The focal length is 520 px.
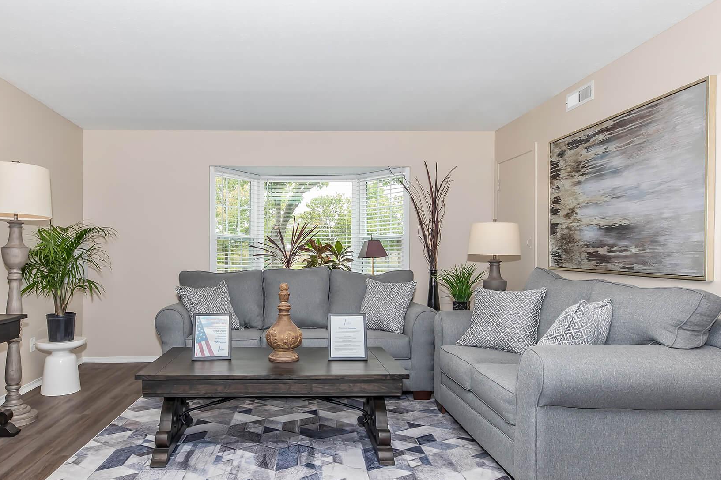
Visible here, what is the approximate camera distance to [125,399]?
376 cm

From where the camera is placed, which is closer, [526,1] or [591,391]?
[591,391]

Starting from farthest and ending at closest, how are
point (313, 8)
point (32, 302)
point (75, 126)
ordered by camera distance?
point (75, 126) > point (32, 302) > point (313, 8)

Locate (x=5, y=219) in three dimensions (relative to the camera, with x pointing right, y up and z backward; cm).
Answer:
(-246, 14, -338)

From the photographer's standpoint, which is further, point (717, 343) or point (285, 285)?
point (285, 285)

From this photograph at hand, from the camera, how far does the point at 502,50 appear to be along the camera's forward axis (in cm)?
345

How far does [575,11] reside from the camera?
295 cm

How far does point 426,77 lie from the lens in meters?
3.90

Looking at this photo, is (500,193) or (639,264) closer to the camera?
(639,264)

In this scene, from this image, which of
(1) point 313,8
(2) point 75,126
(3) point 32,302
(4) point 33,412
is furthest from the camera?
(2) point 75,126

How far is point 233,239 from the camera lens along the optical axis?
5827mm

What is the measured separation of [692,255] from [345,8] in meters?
2.26

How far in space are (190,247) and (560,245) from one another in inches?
136

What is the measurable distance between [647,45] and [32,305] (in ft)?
16.0

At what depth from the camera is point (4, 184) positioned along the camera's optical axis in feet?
10.0

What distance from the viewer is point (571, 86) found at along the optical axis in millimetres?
4210

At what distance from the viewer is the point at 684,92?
307cm

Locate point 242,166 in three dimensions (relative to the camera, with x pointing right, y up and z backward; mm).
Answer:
(-1264, 773, -5455)

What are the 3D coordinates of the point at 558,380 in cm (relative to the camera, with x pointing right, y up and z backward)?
(80, -58, -220)

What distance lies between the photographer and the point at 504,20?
3011 millimetres

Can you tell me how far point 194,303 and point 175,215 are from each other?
1410 mm

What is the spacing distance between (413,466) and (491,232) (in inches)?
84.6

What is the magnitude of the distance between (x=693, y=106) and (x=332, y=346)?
235 cm
